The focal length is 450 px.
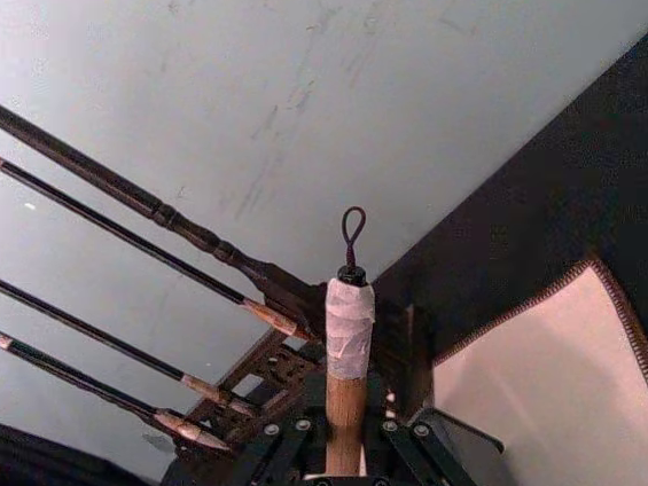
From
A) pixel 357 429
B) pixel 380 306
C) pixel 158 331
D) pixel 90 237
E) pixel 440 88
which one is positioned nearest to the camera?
pixel 357 429

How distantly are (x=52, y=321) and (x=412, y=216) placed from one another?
549 mm

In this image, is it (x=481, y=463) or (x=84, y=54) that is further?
(x=84, y=54)

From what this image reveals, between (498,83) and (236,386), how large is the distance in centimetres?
32.5

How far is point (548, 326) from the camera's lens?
0.782 ft

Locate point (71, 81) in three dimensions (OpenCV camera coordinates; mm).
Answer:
(-224, -143, 396)

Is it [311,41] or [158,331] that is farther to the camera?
[158,331]

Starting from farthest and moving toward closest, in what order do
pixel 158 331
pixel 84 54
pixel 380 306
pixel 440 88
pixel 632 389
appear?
pixel 158 331
pixel 84 54
pixel 440 88
pixel 380 306
pixel 632 389

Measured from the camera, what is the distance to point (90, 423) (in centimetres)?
86.0

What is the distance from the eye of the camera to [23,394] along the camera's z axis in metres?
0.828

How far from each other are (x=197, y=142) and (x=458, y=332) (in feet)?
0.921

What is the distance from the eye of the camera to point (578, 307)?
0.746 feet

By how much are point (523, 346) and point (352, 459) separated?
0.444 ft

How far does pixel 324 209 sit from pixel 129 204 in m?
0.215

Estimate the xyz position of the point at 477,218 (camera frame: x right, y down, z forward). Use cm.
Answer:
(12.3, -2.0, 36.1)

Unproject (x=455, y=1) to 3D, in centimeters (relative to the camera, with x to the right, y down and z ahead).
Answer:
(9.1, -16.6, 30.8)

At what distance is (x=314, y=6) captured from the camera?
1.065ft

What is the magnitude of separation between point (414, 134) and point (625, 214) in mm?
180

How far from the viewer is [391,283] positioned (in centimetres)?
44.1

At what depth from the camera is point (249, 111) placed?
0.387 m

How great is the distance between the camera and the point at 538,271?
271 millimetres

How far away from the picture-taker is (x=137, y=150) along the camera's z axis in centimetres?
43.2

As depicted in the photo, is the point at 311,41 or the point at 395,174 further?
the point at 395,174
